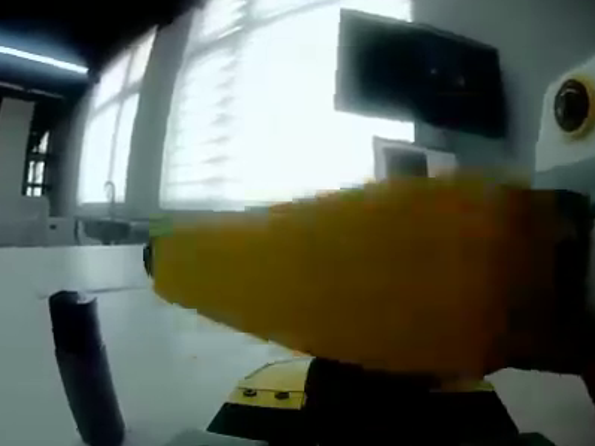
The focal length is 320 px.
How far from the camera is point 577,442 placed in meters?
0.10

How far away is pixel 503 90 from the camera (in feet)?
3.04

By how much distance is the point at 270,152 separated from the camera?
5.070 feet

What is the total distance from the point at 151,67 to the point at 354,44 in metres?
2.23

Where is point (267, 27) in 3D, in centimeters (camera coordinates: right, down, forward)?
(-21.9, -113.3, 160.2)

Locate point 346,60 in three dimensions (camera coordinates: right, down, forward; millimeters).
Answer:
(134, -500, 876)

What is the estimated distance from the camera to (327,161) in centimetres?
136.9

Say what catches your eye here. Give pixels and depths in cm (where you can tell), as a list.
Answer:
- black cylindrical cap (85, 369)
- dark wall-mounted screen (419, 69): 89.1 cm

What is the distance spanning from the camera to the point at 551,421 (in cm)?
12.5

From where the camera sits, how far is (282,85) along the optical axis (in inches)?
59.77

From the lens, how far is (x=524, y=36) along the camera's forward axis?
0.85 m

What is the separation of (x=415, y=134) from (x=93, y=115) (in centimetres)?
376.5

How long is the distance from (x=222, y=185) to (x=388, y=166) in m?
1.04

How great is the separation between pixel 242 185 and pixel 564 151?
5.283 feet

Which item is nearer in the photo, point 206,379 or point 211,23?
point 206,379

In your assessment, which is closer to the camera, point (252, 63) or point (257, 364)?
point (257, 364)

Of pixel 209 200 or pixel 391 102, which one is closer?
pixel 391 102

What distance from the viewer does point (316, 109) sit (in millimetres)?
1403
